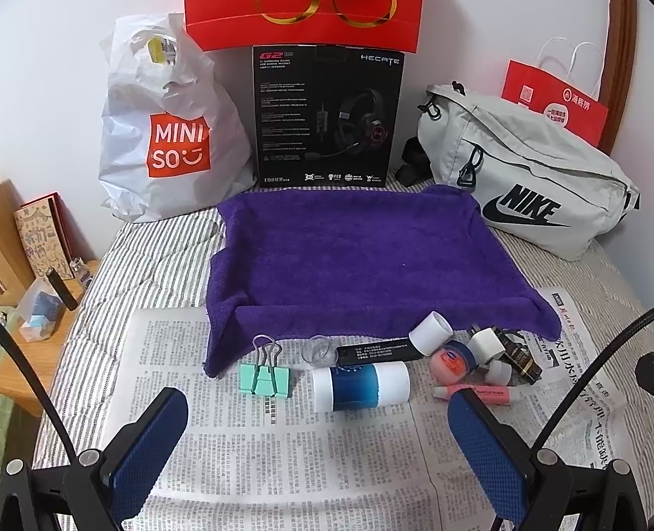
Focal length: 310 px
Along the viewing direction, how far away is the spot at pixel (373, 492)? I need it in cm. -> About 18.0 cm
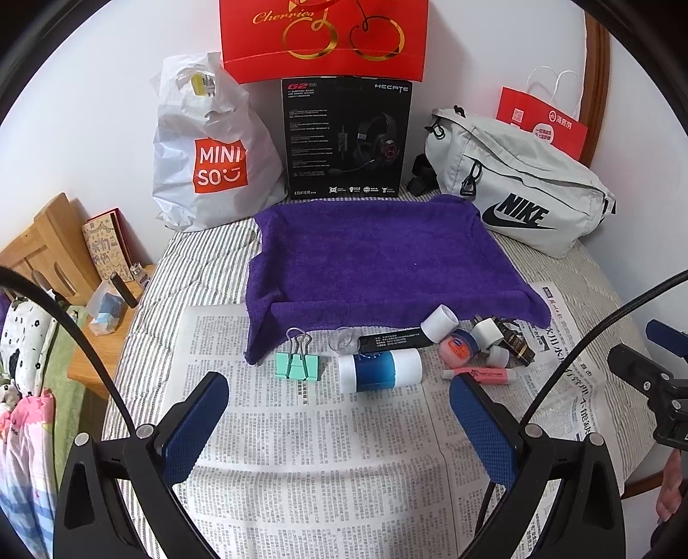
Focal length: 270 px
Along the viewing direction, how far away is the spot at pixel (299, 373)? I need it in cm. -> About 24.6 cm
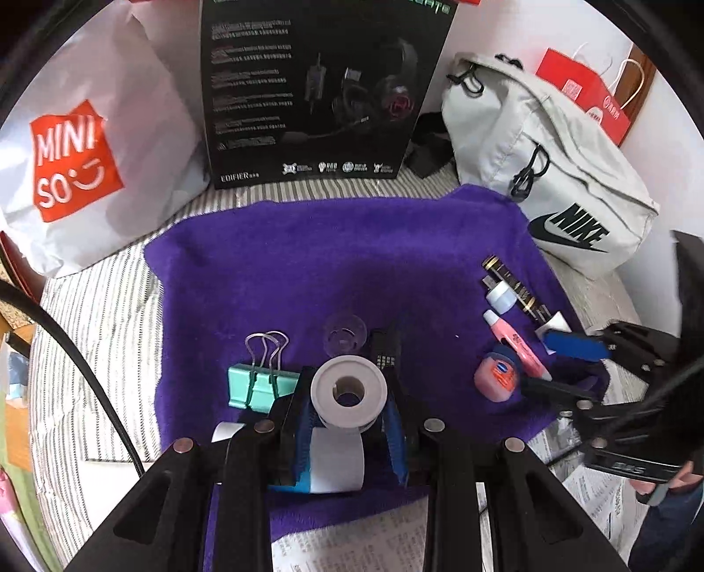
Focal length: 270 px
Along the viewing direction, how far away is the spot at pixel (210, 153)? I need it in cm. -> About 20.2 cm
